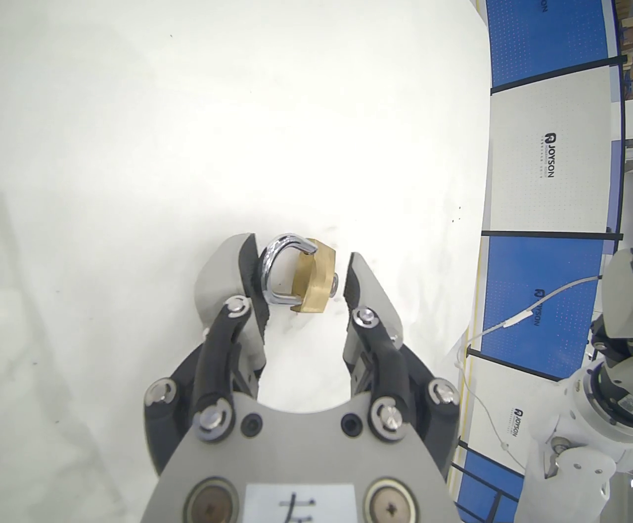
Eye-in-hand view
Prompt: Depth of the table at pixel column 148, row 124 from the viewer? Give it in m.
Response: Maybe 0.096 m.

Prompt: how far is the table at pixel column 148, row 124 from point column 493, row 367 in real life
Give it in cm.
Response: approx 339.0 cm

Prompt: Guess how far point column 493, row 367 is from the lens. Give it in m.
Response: Maybe 2.466 m.

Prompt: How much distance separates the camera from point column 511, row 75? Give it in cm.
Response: Estimated at 195.3 cm.

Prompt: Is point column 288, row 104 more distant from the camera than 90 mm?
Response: Yes

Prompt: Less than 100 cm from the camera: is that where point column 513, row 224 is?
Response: No

